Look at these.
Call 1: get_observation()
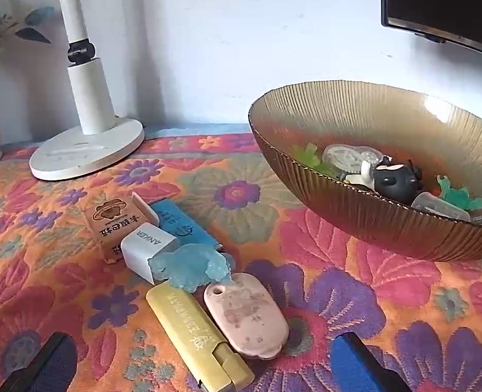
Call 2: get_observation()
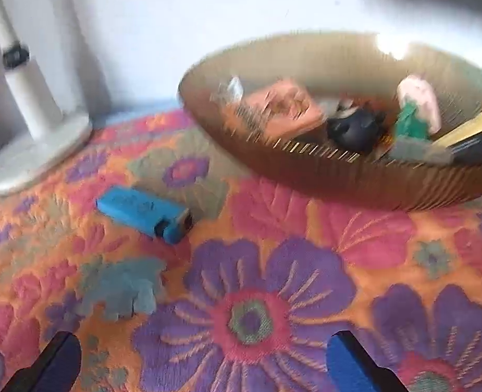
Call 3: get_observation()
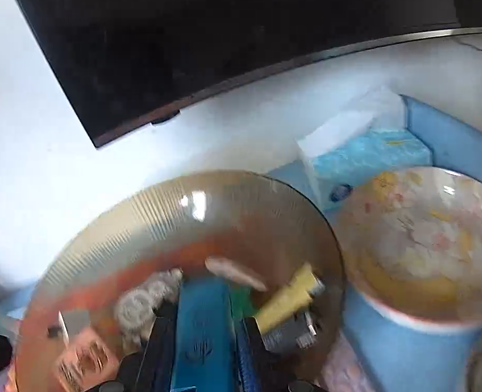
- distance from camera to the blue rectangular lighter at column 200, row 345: 4.2 inches
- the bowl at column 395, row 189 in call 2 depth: 5.1 inches
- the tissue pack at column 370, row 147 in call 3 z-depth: 12.5 inches
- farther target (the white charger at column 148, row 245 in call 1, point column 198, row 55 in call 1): point column 198, row 55 in call 1
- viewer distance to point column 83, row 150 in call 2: 12.8 inches
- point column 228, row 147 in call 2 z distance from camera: 6.7 inches
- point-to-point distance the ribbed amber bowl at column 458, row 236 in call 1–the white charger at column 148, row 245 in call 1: 6.9 inches
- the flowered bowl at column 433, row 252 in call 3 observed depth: 10.1 inches
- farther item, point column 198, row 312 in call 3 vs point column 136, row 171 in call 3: point column 136, row 171 in call 3
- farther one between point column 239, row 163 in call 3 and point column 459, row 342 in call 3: point column 239, row 163 in call 3
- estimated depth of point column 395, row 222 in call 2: 7.3 inches
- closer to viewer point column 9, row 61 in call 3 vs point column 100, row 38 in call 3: point column 100, row 38 in call 3
